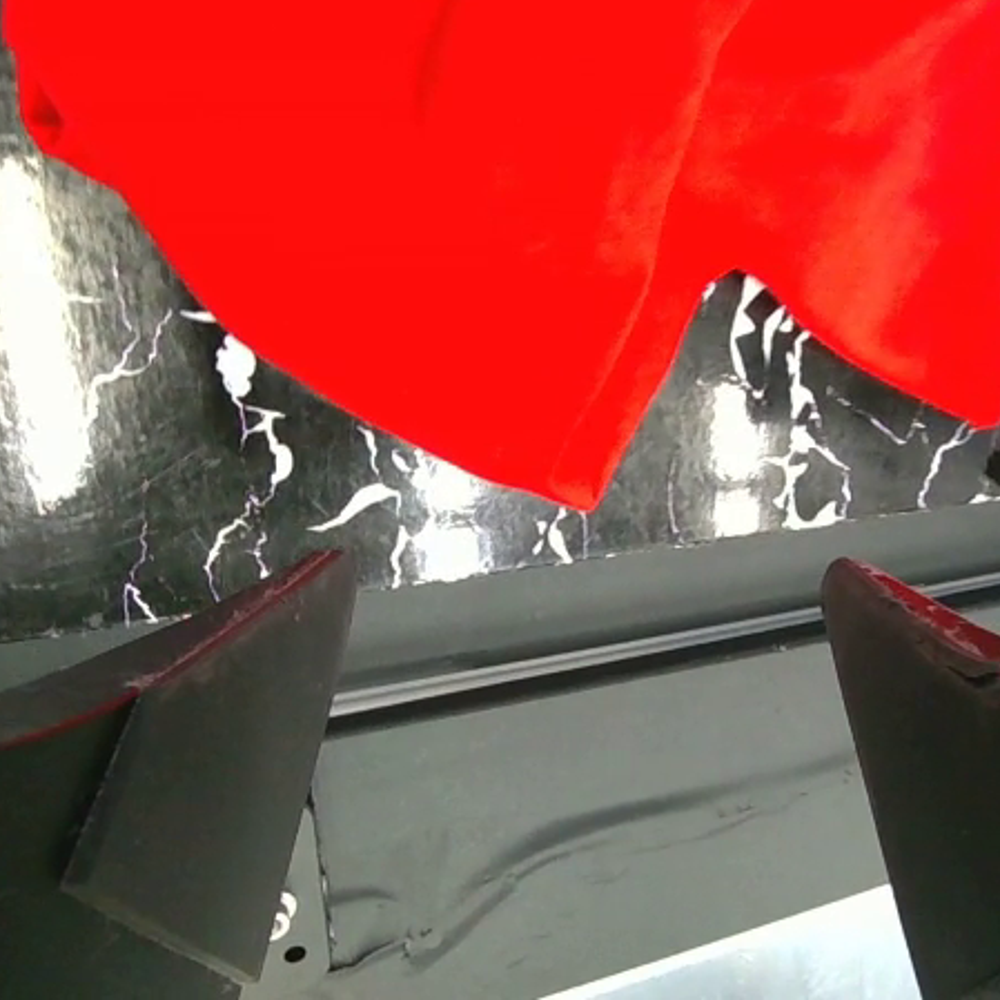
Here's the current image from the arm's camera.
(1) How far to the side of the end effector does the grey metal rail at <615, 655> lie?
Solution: Right 0.3 inches
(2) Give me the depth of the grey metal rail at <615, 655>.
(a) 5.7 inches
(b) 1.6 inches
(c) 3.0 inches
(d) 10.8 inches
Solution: (d) 10.8 inches
